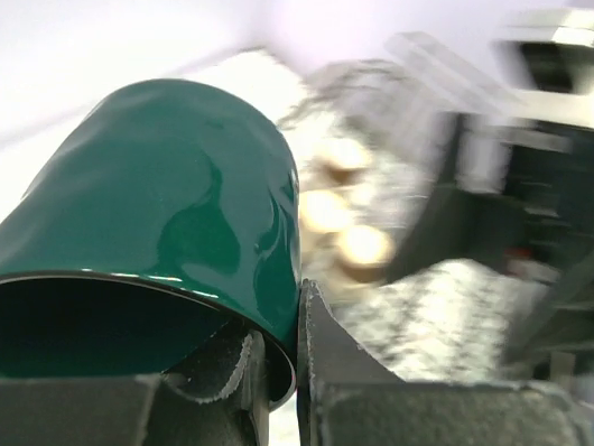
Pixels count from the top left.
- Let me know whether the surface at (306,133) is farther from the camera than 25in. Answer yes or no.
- yes
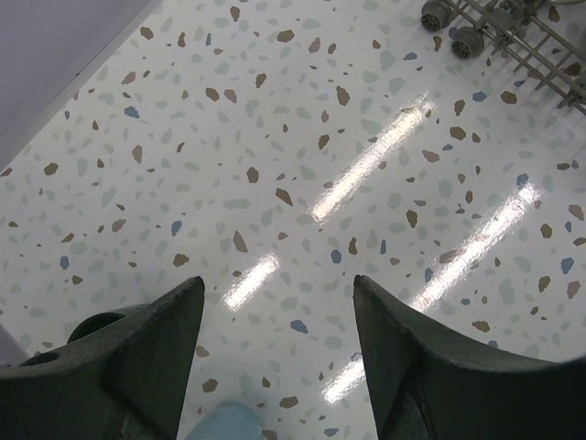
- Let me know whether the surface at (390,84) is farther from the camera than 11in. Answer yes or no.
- yes
